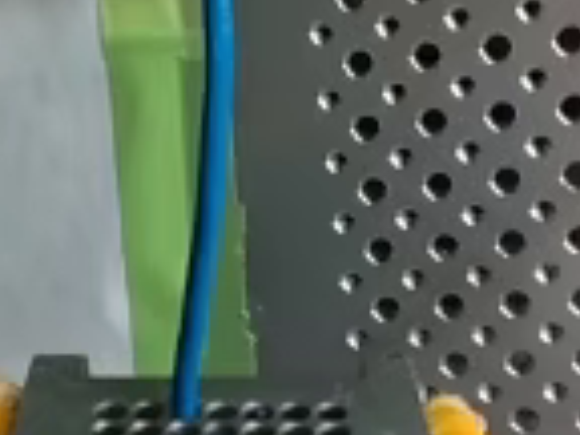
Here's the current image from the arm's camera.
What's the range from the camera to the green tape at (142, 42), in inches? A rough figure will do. It's about 15 in away.
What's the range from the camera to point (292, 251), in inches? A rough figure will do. It's about 15 in away.
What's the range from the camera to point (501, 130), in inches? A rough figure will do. It's about 14 in away.
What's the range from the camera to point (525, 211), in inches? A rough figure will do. It's about 15 in away.
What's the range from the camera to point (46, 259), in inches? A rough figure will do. It's about 16 in away.
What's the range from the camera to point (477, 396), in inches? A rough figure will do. It's about 15 in away.
